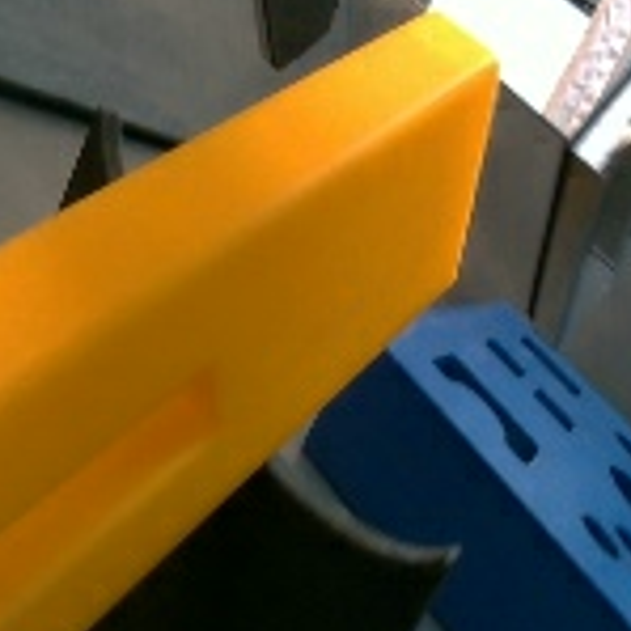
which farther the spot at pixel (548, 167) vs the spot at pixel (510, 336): spot at pixel (548, 167)
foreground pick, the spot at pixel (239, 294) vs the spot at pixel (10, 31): spot at pixel (239, 294)
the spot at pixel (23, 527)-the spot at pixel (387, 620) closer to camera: spot at pixel (23, 527)
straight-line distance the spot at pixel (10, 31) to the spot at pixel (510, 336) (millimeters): 294
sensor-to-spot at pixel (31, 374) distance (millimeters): 87
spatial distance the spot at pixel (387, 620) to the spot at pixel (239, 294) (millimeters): 56
